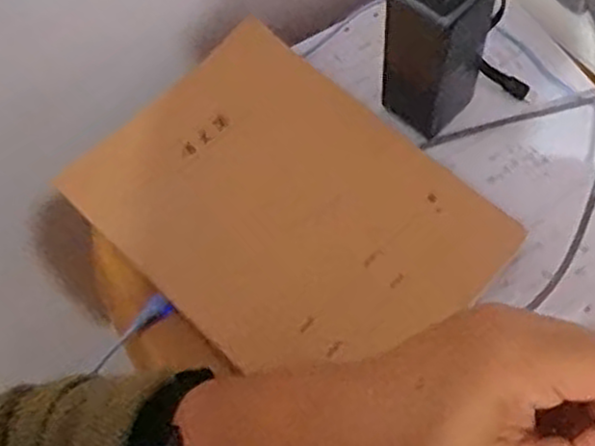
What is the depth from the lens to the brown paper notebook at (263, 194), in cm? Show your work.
Edges: (174, 85), (422, 329)
Real size parallel to the image plane ≈ 22.7 cm
Apparent size = √((422 − 174)² + (329 − 85)²) = 348 px
Focal length ≈ 760 px
Depth = focal length × real size ÷ apparent size = 760 × 22.7 ÷ 348 = 49.6 cm
